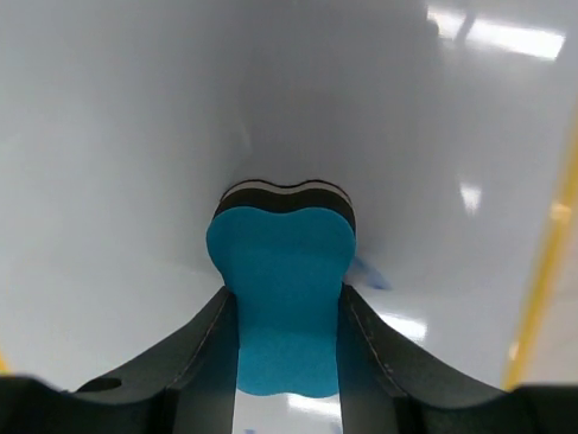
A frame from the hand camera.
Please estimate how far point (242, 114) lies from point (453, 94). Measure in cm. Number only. 5.5
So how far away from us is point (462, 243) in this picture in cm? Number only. 13.9
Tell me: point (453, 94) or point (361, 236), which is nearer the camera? point (453, 94)
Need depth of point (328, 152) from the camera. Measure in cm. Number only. 12.9
